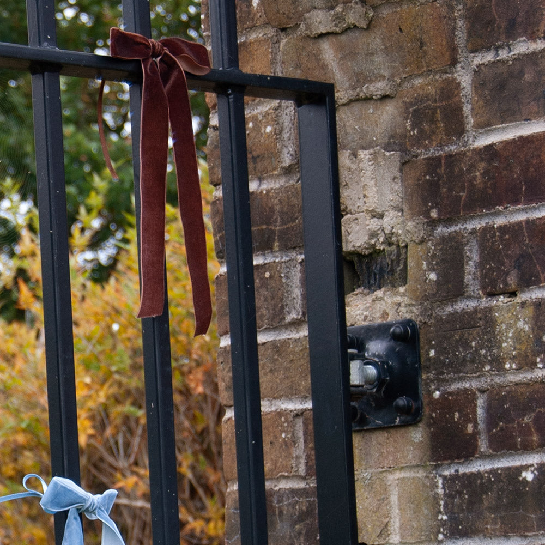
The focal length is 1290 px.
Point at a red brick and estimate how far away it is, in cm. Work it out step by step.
Position in the image: (266, 220)
Endpoints: (214, 233), (300, 211)
Size in the image = sqrt((300 - 214)**2 + (233 - 211)**2) = 89 px
Physical size ~ 9.7 cm
Depth = focal length * physical size / size in the image = 1290 * 9.7 / 89 = 140.6 cm
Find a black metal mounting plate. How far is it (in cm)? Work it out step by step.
Position in the image: (389, 373)
Endpoints: (385, 427), (386, 322)
Size in the image = sqrt((386 - 385)**2 + (427 - 322)**2) = 105 px
Physical size ~ 10.8 cm
Depth = focal length * physical size / size in the image = 1290 * 10.8 / 105 = 132.7 cm
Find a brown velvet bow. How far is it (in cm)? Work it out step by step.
Position in the image: (155, 161)
Endpoints: (159, 41), (197, 333)
Size in the image = sqrt((197 - 159)**2 + (333 - 41)**2) = 294 px
Physical size ~ 26.7 cm
Depth = focal length * physical size / size in the image = 1290 * 26.7 / 294 = 117.2 cm
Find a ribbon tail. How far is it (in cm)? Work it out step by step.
Position in the image: (189, 195)
Endpoints: (172, 58), (205, 332)
Size in the image = sqrt((205 - 172)**2 + (332 - 58)**2) = 276 px
Physical size ~ 25.3 cm
Depth = focal length * physical size / size in the image = 1290 * 25.3 / 276 = 118.2 cm
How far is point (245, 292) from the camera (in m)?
1.225
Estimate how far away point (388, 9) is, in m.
1.361
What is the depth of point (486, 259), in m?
1.288
